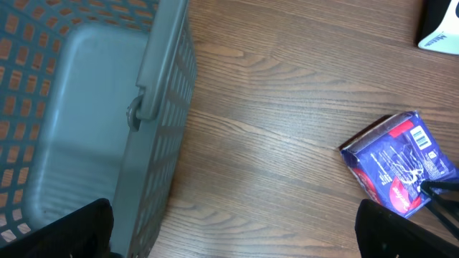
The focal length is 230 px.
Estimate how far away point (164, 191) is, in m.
0.34
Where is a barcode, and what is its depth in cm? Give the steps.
Location: (419, 136)
Opposite edges: (414, 127), (426, 147)
Apparent span = sqrt((426 - 414)^2 + (147 - 127)^2) = 23 px
Actual span ≈ 3.3 cm
Distance = focal length * actual span / apparent span = 230 * 3.3 / 23 = 33.0 cm
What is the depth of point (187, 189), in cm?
41.1
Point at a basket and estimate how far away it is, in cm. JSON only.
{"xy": [83, 154], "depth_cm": 41.3}
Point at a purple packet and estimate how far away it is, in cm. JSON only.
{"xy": [394, 158], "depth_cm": 33.4}
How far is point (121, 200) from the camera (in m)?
0.14
